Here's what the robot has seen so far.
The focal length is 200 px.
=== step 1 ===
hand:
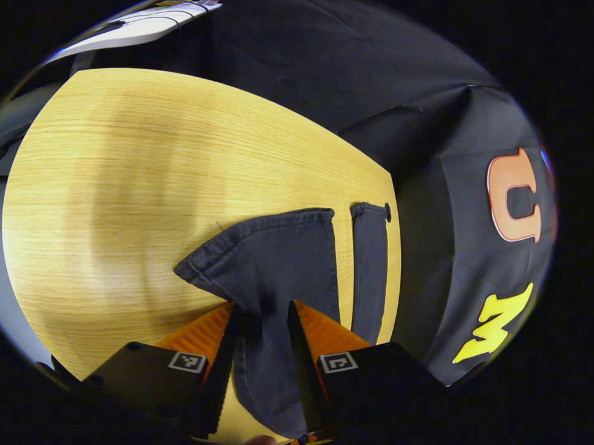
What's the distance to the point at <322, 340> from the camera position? 8.5 centimetres.
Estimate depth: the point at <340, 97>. 51.1 centimetres.
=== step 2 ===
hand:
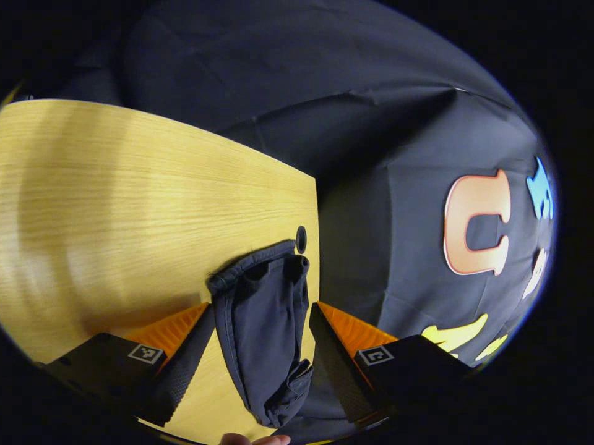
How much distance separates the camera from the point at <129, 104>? 32.4 centimetres.
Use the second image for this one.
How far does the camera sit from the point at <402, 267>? 43.1 centimetres.
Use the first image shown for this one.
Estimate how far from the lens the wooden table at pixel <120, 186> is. 7.6 centimetres.
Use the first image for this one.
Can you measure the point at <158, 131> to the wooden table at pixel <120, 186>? 4.9 centimetres.
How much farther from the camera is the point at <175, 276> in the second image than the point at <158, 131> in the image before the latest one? 2.0 centimetres.
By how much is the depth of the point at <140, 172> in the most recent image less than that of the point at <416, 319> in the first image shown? 41.3 centimetres.
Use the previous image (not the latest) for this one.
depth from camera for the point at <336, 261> 24.4 centimetres.
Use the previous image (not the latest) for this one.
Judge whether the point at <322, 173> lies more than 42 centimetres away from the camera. No.
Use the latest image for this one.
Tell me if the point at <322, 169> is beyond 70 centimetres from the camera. No.
